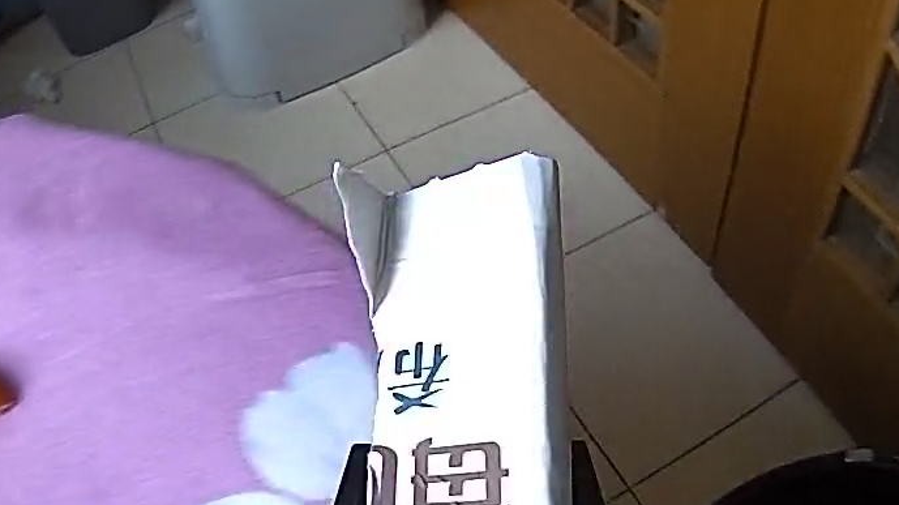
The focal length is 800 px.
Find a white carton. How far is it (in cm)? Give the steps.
Location: (472, 411)
Edges: (369, 468), (570, 457)
Size in the image = √((570 − 369)² + (468 − 457)²) = 201 px
Physical size ≈ 2.6 cm
Distance = focal length × physical size ÷ size in the image = 800 × 2.6 ÷ 201 = 10.3 cm
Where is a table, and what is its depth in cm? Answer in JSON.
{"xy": [16, 255], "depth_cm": 25.8}
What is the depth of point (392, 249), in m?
0.12
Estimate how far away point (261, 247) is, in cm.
24.9
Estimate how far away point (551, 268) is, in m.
0.11
